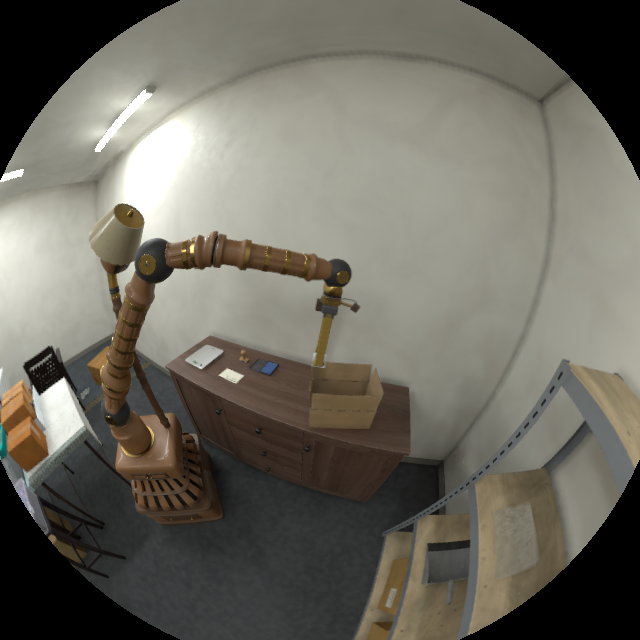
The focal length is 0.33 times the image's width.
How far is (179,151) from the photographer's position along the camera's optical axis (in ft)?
3.065

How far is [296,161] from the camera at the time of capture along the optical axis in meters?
0.819

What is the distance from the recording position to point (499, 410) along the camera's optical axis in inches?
32.53

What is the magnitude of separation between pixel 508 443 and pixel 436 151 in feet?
3.650

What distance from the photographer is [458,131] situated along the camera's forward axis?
52.7 centimetres

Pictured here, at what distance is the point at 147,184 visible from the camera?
1.119 meters

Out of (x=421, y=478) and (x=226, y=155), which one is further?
(x=421, y=478)

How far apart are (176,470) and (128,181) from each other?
2563 millimetres

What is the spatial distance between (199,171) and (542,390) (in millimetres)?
2248

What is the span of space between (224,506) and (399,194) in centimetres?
207.3

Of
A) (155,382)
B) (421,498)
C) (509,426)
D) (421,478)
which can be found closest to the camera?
(509,426)

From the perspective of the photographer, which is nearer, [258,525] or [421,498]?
[258,525]

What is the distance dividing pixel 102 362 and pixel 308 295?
2625mm

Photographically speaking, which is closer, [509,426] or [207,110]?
[509,426]

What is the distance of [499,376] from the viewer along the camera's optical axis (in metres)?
0.893

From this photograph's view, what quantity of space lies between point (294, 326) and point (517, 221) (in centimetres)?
131.8

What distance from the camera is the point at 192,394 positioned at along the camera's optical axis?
1.066 metres

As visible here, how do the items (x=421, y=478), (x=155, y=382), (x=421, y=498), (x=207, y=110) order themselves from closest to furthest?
(x=207, y=110) → (x=421, y=498) → (x=421, y=478) → (x=155, y=382)

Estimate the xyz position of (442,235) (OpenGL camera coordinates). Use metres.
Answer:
(0.541, 0.373, -0.768)

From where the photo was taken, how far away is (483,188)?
1.994ft

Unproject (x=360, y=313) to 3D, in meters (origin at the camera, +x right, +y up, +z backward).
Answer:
(0.201, 0.032, -1.030)

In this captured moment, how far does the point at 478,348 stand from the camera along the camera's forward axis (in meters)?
0.890

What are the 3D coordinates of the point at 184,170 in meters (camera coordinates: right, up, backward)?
(-0.946, 1.044, -0.987)
